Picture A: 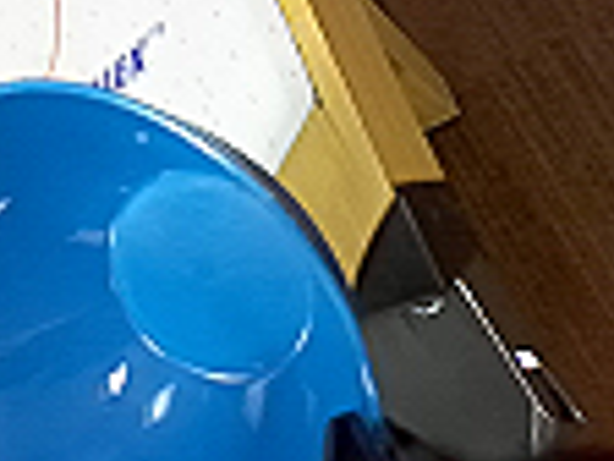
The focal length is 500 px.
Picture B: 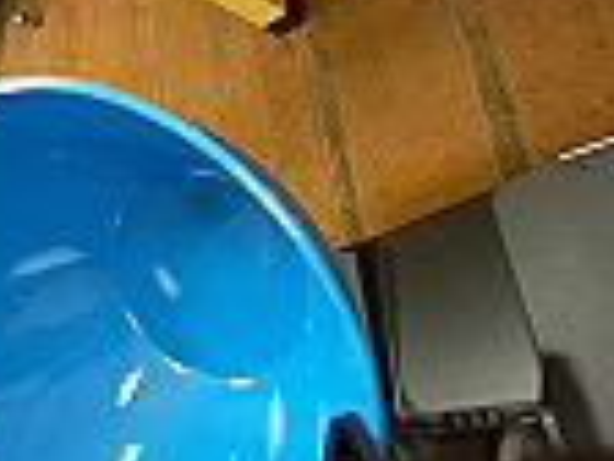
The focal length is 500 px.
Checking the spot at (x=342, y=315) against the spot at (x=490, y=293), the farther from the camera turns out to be the spot at (x=490, y=293).
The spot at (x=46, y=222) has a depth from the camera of 18 cm.
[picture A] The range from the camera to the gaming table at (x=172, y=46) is 27 cm.
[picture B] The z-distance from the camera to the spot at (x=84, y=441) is 18 cm.
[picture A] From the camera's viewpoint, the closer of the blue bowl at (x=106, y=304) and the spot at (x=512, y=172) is the blue bowl at (x=106, y=304).
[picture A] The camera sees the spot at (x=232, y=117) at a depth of 26 cm.
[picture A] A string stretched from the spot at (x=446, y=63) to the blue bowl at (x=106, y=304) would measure 88 cm.
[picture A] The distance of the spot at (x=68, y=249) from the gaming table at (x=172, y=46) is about 14 cm.
